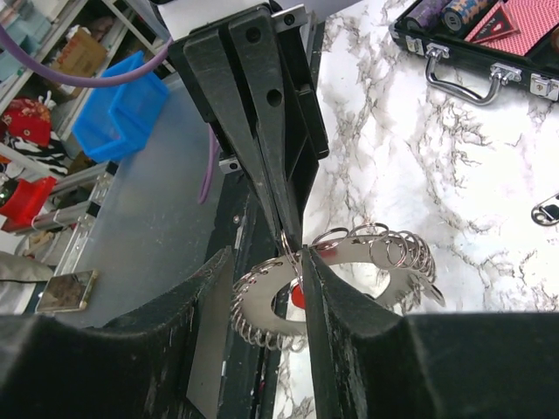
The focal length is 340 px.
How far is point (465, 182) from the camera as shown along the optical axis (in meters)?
0.36

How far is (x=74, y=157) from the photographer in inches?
77.98

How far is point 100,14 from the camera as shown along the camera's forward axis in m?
2.39

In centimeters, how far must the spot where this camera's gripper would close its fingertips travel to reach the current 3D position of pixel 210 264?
3.0

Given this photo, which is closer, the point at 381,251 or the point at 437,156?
the point at 381,251

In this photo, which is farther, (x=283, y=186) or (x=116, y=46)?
(x=116, y=46)

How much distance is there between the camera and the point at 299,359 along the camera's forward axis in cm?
36.4

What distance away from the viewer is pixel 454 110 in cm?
41.0

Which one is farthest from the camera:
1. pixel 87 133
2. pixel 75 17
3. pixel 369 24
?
pixel 75 17

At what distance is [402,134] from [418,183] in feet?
0.26

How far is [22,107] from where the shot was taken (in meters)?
1.74

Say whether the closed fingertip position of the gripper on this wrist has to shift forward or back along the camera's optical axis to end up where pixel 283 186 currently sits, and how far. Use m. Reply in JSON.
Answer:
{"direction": "forward", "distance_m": 0.031}

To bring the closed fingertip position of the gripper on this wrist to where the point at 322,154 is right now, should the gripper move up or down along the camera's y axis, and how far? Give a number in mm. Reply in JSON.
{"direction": "up", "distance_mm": 59}

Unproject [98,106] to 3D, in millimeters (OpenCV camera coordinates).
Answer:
(-471, -271, 872)

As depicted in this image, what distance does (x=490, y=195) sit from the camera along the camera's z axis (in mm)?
340

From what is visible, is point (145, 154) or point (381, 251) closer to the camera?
point (381, 251)

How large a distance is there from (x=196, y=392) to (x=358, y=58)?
57.5 cm

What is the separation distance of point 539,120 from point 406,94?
16.2 cm

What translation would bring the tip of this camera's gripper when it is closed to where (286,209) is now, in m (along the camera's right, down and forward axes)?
(0.008, -0.020, 0.031)

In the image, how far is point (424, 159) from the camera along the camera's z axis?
400mm

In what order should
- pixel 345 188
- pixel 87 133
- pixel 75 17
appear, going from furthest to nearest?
pixel 75 17 > pixel 87 133 > pixel 345 188

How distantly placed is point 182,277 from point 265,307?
0.34 meters

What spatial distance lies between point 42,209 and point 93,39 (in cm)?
175.3

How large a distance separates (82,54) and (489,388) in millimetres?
2621

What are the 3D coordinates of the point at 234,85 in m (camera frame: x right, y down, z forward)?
(-0.025, -0.067, 0.183)

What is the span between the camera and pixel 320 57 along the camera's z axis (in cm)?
61.4

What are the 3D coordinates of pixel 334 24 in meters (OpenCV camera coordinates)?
(0.100, -0.353, 0.641)
